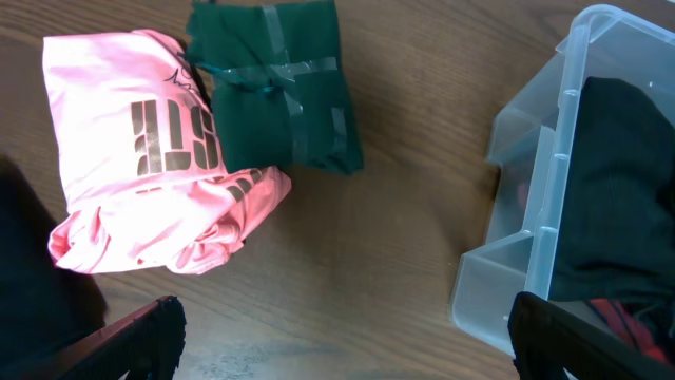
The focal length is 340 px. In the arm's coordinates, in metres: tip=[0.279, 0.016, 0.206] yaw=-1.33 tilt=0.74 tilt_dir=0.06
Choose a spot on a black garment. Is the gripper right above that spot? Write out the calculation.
Black garment: at (615, 257)
Spot straight below the gripper: (297, 292)
Offset right in the image ≈ 0.242 m
Offset up in the image ≈ 0.031 m
Image right, in the arm's axes = (cos(yaw), sin(yaw)) = (cos(-1.33), sin(-1.33)) = (0.238, -0.971)
Image up, in the arm's axes = (-sin(yaw), cos(yaw)) = (0.971, 0.238)
Move = offset right × image right + offset up × image up = 0.242 × (0.238, -0.971) + 0.031 × (0.971, 0.238) = (0.088, -0.228) m
Goal = tip + move = (0.279, 0.016) + (0.088, -0.228) = (0.367, -0.212) m
Distance to move = √(0.088² + (-0.228)²) = 0.244 m
Lined up (within 0.02 m)? 0.244 ≥ 0.02, so no
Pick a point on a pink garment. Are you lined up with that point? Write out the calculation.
Pink garment: at (162, 211)
Spot straight below the gripper: (297, 292)
Offset right in the image ≈ -0.108 m
Offset up in the image ≈ 0.059 m
Image right, in the arm's axes = (cos(yaw), sin(yaw)) = (cos(-1.33), sin(-1.33)) = (0.238, -0.971)
Image up, in the arm's axes = (-sin(yaw), cos(yaw)) = (0.971, 0.238)
Move = offset right × image right + offset up × image up = -0.108 × (0.238, -0.971) + 0.059 × (0.971, 0.238) = (0.032, 0.119) m
Goal = tip + move = (0.279, 0.016) + (0.032, 0.119) = (0.311, 0.135) m
Distance to move = √(0.032² + 0.119²) = 0.123 m
Lined up (within 0.02 m)? 0.123 ≥ 0.02, so no
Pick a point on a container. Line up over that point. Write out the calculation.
Container: at (617, 46)
Spot straight below the gripper: (297, 292)
Offset right in the image ≈ 0.238 m
Offset up in the image ≈ 0.193 m
Image right, in the arm's axes = (cos(yaw), sin(yaw)) = (cos(-1.33), sin(-1.33)) = (0.238, -0.971)
Image up, in the arm's axes = (-sin(yaw), cos(yaw)) = (0.971, 0.238)
Move = offset right × image right + offset up × image up = 0.238 × (0.238, -0.971) + 0.193 × (0.971, 0.238) = (0.244, -0.185) m
Goal = tip + move = (0.279, 0.016) + (0.244, -0.185) = (0.523, -0.169) m
Distance to move = √(0.244² + (-0.185)²) = 0.306 m
Lined up before moving (within 0.02 m)? 0.306 ≥ 0.02, so no
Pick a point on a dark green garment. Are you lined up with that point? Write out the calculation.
Dark green garment: at (282, 109)
Spot straight below the gripper: (297, 292)
Offset right in the image ≈ -0.022 m
Offset up in the image ≈ 0.149 m
Image right, in the arm's axes = (cos(yaw), sin(yaw)) = (cos(-1.33), sin(-1.33)) = (0.238, -0.971)
Image up, in the arm's axes = (-sin(yaw), cos(yaw)) = (0.971, 0.238)
Move = offset right × image right + offset up × image up = -0.022 × (0.238, -0.971) + 0.149 × (0.971, 0.238) = (0.139, 0.057) m
Goal = tip + move = (0.279, 0.016) + (0.139, 0.057) = (0.418, 0.073) m
Distance to move = √(0.139² + 0.057²) = 0.150 m
Lined up (within 0.02 m)? 0.150 ≥ 0.02, so no
